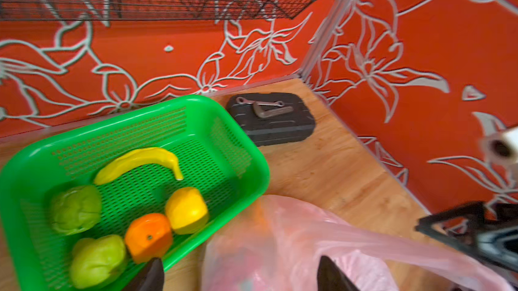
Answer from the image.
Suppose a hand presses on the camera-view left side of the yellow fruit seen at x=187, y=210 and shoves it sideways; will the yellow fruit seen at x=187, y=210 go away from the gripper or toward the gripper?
toward the gripper

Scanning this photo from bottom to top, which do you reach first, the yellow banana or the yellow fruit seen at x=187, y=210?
the yellow fruit

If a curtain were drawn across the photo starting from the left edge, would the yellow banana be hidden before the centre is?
yes

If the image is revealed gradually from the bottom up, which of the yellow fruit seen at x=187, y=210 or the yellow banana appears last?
the yellow banana

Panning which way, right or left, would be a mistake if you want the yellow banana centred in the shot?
right

